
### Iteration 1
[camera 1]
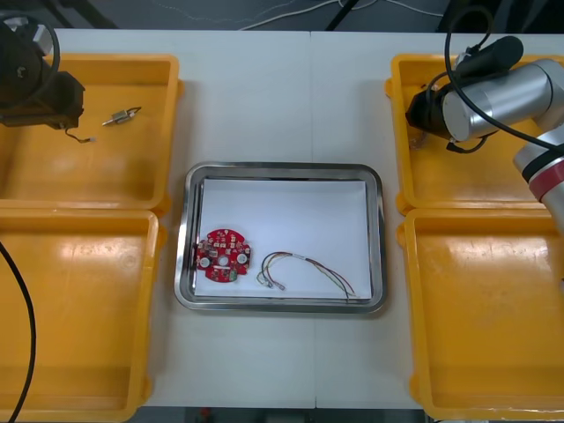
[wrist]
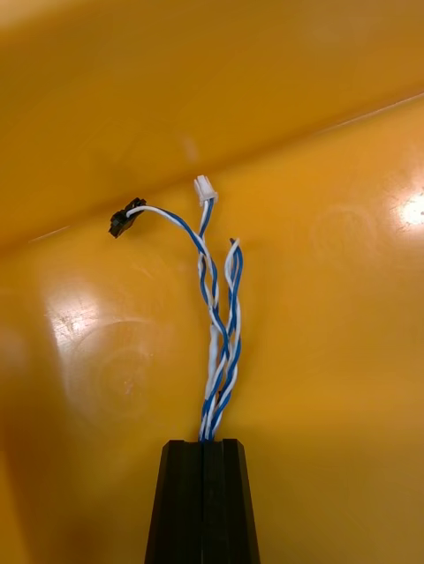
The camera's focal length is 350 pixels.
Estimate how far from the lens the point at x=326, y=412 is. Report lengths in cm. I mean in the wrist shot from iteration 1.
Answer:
Close to 10.6 centimeters.

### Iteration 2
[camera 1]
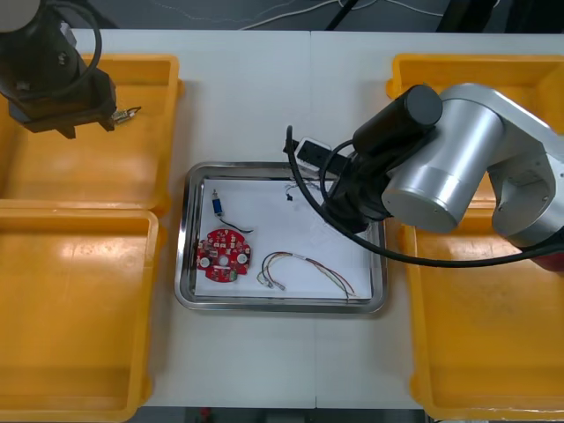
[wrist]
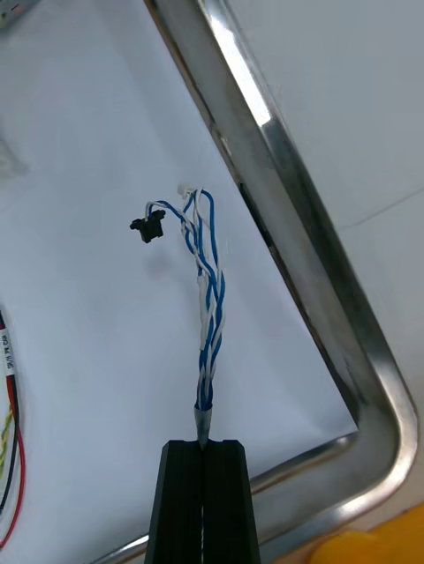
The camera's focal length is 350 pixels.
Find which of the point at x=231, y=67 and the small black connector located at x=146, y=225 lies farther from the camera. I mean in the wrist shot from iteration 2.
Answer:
The small black connector located at x=146, y=225 is farther.
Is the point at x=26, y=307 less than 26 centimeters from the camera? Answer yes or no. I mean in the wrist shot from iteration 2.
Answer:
yes
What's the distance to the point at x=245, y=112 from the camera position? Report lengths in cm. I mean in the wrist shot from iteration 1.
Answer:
Maybe 9.8 centimeters.
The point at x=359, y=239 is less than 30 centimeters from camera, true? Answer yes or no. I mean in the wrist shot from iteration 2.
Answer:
yes
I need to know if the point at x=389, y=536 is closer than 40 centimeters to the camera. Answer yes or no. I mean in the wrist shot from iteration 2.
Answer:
yes
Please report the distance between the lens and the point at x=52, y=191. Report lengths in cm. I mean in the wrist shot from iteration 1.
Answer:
Looks like 10.4 centimeters.
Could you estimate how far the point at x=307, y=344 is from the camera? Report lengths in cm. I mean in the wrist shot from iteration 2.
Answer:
About 18.4 centimeters from the camera.
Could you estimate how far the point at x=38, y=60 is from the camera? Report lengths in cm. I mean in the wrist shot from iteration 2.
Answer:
About 16.5 centimeters from the camera.
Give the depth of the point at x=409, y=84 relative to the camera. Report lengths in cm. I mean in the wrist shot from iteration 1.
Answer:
10.6 centimeters.
